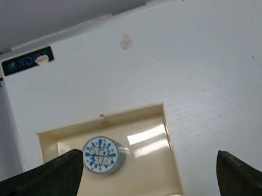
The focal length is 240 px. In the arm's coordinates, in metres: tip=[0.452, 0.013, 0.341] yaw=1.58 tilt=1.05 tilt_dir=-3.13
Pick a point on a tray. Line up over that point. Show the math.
Tray: pixel (173, 163)
Spot straight below the gripper: (156, 165)
Error right in the picture ≈ 0.032 m
Error up in the picture ≈ 0.003 m
Picture right, in the arm's axes = (cos(yaw), sin(yaw)) = (cos(1.58), sin(1.58)) = (-0.009, 1.000)
Picture up, in the arm's axes = (-sin(yaw), cos(yaw)) = (-1.000, -0.009)
Move = error right × picture right + error up × picture up = 0.032 × (-0.009, 1.000) + 0.003 × (-1.000, -0.009) = (-0.003, 0.032) m
New position = tip + move = (0.452, 0.013) + (-0.003, 0.032) = (0.449, 0.045) m
Length of the move = √((-0.003)² + 0.032²) = 0.032 m
Already lined up (within 0.02 m)? 0.032 ≥ 0.02, so no
